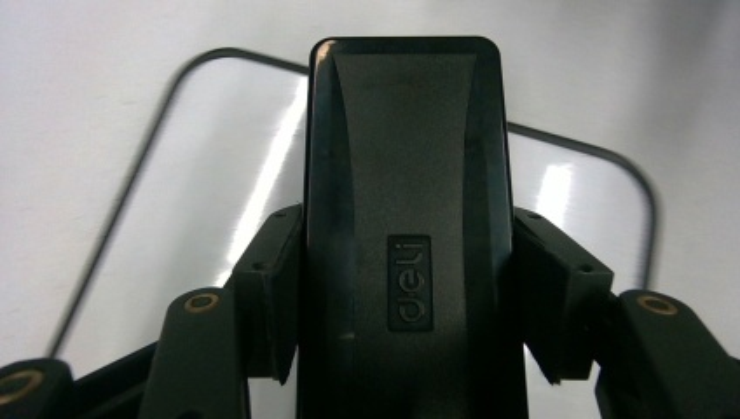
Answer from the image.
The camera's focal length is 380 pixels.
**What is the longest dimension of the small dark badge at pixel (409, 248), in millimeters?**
19

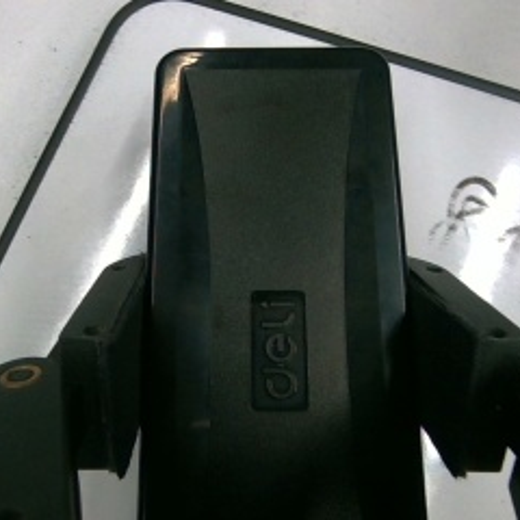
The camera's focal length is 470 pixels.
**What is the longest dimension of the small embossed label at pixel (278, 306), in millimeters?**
19

